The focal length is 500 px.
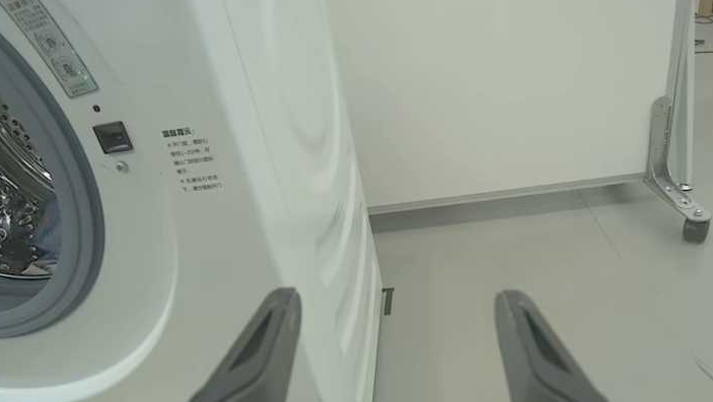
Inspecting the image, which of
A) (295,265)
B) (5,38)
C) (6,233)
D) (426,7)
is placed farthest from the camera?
(426,7)

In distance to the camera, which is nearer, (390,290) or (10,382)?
(10,382)

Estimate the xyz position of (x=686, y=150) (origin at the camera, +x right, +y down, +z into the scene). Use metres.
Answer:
(0.660, -0.102, 0.975)

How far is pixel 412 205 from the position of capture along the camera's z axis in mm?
1039

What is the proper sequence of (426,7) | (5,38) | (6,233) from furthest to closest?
(426,7) > (6,233) > (5,38)

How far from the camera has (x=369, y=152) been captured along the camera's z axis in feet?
3.260

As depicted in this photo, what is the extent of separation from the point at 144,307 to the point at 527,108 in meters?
0.779

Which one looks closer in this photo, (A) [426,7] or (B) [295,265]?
(B) [295,265]

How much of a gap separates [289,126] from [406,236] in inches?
26.08

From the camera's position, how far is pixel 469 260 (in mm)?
946

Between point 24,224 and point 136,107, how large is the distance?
0.473m

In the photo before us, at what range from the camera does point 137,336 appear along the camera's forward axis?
433 mm

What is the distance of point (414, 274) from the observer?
0.937 meters

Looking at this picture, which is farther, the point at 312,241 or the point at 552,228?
the point at 552,228

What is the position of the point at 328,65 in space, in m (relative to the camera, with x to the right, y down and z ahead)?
(-0.035, -0.166, 0.634)

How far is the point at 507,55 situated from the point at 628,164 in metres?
0.346

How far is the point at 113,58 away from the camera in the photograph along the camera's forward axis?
31.7cm

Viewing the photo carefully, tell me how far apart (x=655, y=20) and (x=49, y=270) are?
100.2 cm

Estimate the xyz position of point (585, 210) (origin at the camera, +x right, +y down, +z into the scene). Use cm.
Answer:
(48.1, 1.9, 102.7)

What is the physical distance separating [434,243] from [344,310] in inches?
19.67

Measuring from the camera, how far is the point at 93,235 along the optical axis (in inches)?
15.48

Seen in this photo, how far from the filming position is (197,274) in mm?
383

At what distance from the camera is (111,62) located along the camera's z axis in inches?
12.53
